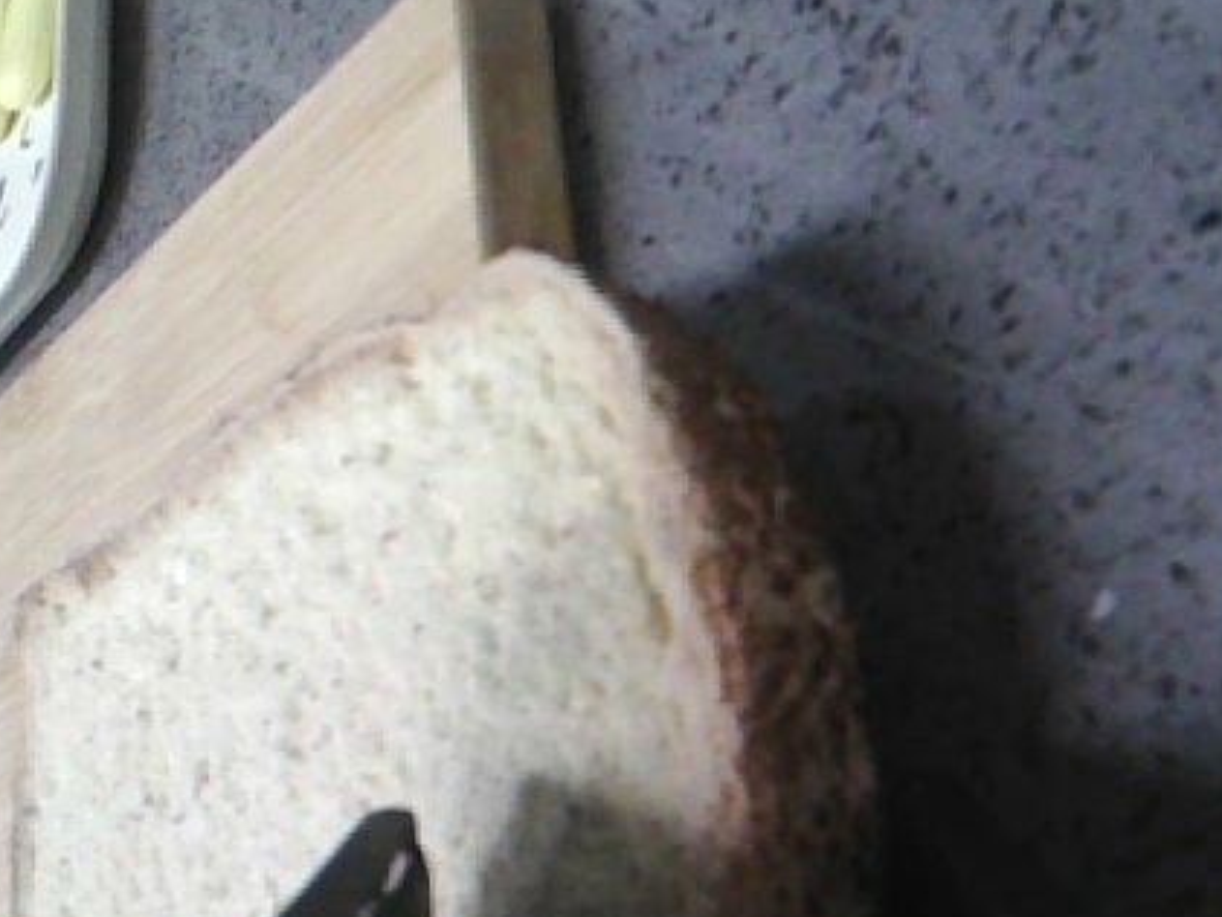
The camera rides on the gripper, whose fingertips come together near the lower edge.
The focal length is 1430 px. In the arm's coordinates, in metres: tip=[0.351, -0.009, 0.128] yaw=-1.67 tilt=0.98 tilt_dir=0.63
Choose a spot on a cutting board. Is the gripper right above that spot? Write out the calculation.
Cutting board: pixel (413, 166)
Going straight down, the gripper lands at: (677, 901)
Gap right in the image ≈ -0.057 m
Gap up in the image ≈ 0.099 m
Image right, in the arm's axes = (cos(yaw), sin(yaw)) = (cos(-1.67), sin(-1.67)) = (-0.099, -0.995)
Image up, in the arm's axes = (-sin(yaw), cos(yaw)) = (0.995, -0.099)
Move = gap right * image right + gap up * image up = -0.057 * (-0.099, -0.995) + 0.099 * (0.995, -0.099) = (0.104, 0.047) m
Target = tip + move = (0.351, -0.009) + (0.104, 0.047) = (0.455, 0.038) m
Distance to move = sqrt(0.104^2 + 0.047^2) = 0.114 m
Lined up (within 0.02 m)? 0.114 >= 0.02, so no
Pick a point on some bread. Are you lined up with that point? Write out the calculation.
Bread: pixel (506, 587)
Going straight down, the gripper lands at: (677, 901)
Gap right in the image ≈ -0.016 m
Gap up in the image ≈ 0.029 m
Image right, in the arm's axes = (cos(yaw), sin(yaw)) = (cos(-1.67), sin(-1.67)) = (-0.099, -0.995)
Image up, in the arm's axes = (-sin(yaw), cos(yaw)) = (0.995, -0.099)
Move = gap right * image right + gap up * image up = -0.016 * (-0.099, -0.995) + 0.029 * (0.995, -0.099) = (0.030, 0.013) m
Target = tip + move = (0.351, -0.009) + (0.030, 0.013) = (0.381, 0.004) m
Distance to move = sqrt(0.030^2 + 0.013^2) = 0.033 m
Lined up (within 0.02 m)? 0.033 >= 0.02, so no
